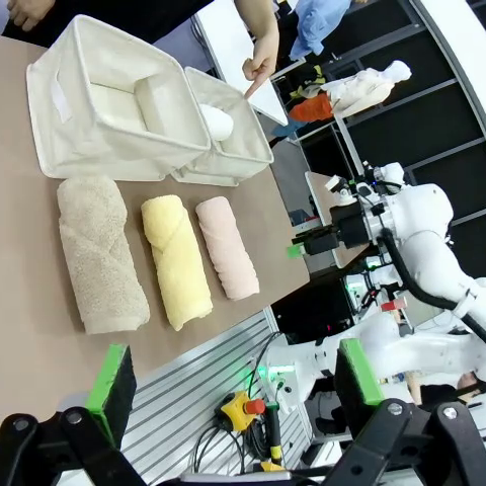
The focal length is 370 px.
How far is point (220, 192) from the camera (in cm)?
88.9
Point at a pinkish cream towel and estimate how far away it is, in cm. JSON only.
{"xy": [229, 257], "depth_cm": 74.4}
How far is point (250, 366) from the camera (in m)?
1.011
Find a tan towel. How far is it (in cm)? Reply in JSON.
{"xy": [110, 298], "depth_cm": 42.2}
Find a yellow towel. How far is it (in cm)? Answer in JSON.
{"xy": [166, 223], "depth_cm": 58.6}
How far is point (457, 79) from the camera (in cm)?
351.6
